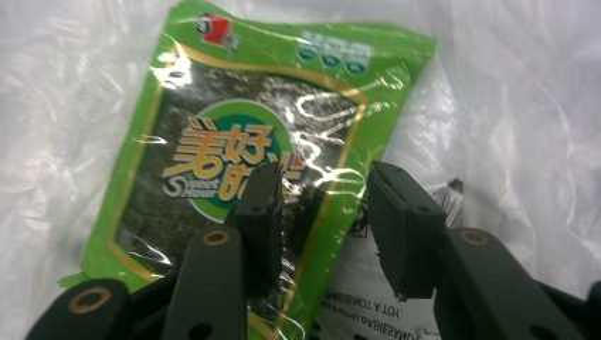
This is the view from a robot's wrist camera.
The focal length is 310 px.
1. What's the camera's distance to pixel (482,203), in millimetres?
115 millimetres
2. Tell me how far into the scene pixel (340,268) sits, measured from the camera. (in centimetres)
12.4 centimetres
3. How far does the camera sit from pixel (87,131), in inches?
7.1 inches
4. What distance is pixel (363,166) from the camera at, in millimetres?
109 millimetres
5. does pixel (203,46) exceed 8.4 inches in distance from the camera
no
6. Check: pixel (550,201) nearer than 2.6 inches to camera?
no
